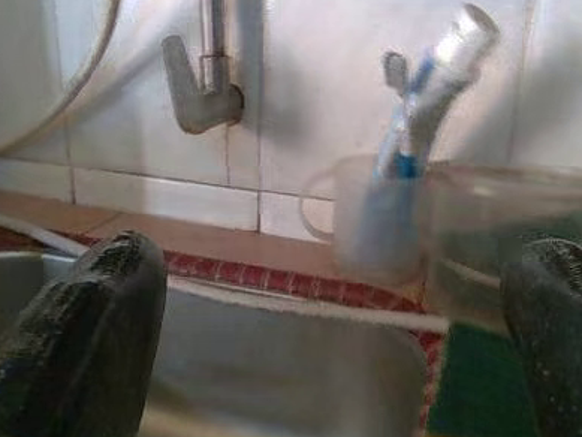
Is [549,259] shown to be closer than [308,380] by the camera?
Yes

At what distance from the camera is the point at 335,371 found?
423 millimetres

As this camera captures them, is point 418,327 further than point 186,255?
No

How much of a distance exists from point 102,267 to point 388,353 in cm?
33.0

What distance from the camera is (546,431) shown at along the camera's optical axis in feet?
0.278

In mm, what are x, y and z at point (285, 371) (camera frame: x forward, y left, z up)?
(444, 4, -113)

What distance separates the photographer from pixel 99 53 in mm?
472

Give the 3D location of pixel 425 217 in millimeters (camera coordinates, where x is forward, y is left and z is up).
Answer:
(379, -84, 1)

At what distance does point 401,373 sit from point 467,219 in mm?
106

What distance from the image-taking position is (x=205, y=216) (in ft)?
1.740

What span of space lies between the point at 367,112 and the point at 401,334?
0.560 ft

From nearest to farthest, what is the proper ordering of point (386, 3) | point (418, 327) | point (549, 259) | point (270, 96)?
point (549, 259) → point (418, 327) → point (386, 3) → point (270, 96)

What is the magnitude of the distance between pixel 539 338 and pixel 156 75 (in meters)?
0.461

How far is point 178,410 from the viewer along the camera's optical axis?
49.2 cm

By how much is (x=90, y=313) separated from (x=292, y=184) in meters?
0.428

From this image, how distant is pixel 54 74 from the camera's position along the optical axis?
0.532 metres

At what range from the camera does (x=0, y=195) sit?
1.899ft

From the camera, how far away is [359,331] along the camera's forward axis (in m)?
0.403

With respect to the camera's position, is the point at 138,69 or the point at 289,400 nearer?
the point at 289,400

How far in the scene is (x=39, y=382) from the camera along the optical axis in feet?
0.200

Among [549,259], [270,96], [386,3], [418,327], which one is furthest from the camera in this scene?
[270,96]

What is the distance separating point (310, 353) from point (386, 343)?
6.4 centimetres

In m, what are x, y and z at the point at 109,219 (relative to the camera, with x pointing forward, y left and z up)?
(0.537, 0.162, -0.001)
